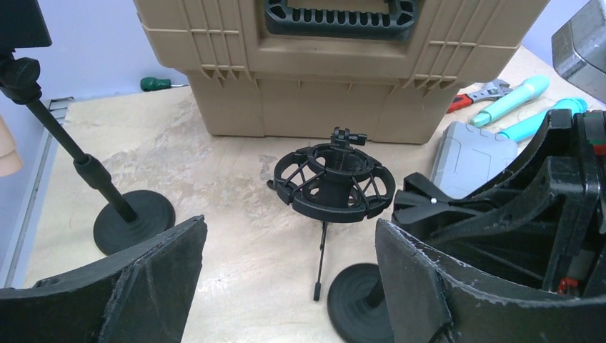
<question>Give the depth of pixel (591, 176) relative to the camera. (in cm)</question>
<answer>Approx. 13.1 cm</answer>
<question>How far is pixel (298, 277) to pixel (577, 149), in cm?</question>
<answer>Approx. 33.9 cm</answer>
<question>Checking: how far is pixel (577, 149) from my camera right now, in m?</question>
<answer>Approx. 0.147 m</answer>
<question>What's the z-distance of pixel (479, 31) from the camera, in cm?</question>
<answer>Approx. 32.0 cm</answer>
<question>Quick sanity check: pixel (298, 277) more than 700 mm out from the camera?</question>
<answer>No</answer>
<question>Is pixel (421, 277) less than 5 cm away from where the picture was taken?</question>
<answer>No</answer>
